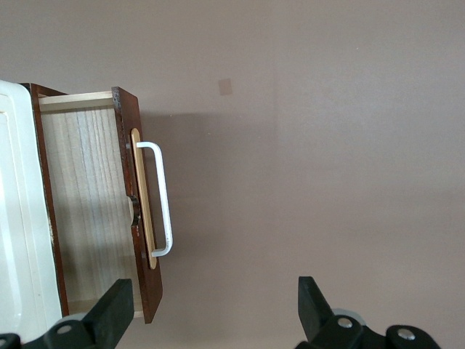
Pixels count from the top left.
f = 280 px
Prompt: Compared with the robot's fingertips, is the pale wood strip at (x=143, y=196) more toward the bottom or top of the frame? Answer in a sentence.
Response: The pale wood strip at (x=143, y=196) is nearer the top of the frame than the robot's fingertips.

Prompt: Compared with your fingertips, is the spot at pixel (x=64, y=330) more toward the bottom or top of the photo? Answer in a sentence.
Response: The spot at pixel (x=64, y=330) is nearer the bottom of the photo than the fingertips.

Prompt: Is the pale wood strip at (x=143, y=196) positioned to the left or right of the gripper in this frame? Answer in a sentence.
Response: From the hand's current position, the pale wood strip at (x=143, y=196) is to the left.

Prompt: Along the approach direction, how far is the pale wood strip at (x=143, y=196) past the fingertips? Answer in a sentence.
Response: The pale wood strip at (x=143, y=196) lies ahead of the gripper tips, along the gripper axis, by 24.5cm.

